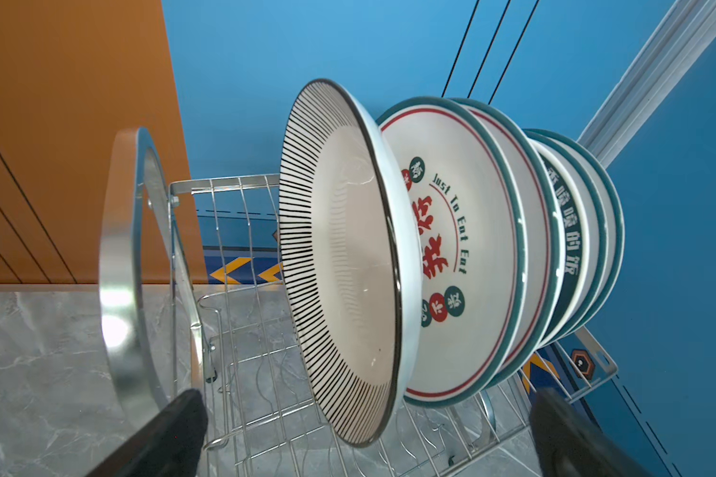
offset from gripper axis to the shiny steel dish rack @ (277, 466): Left: 0.130 meters and down: 0.370 meters.
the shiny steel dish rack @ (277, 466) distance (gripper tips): 0.433 meters.
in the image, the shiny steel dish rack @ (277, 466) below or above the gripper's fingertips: Below.
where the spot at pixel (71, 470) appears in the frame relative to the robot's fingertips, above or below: Below.
